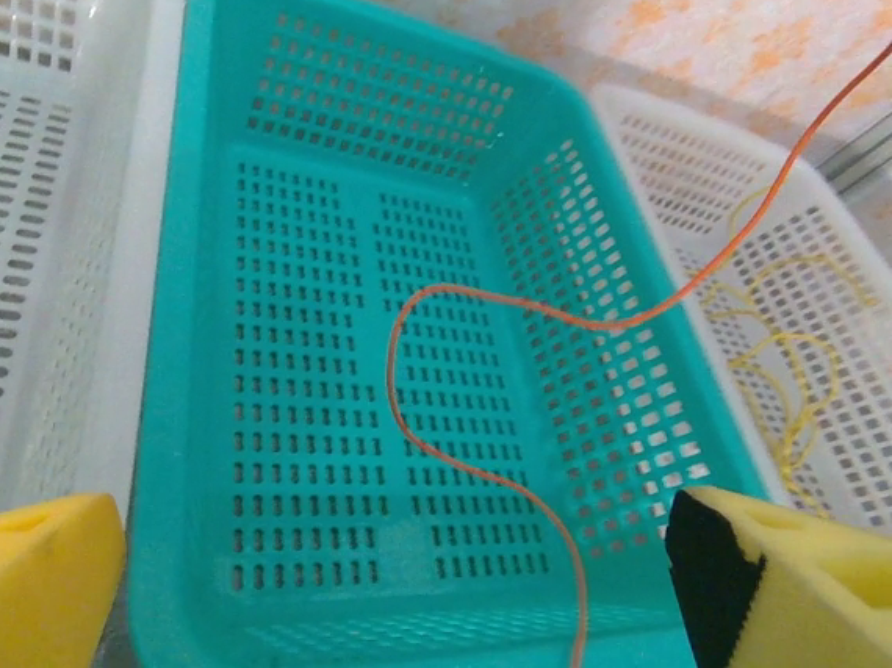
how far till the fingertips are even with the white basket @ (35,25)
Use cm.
30
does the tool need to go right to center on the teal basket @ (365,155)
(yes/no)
No.
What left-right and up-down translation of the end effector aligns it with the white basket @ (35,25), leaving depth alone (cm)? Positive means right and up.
[-20, +6]
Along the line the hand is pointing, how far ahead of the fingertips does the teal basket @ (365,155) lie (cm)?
36
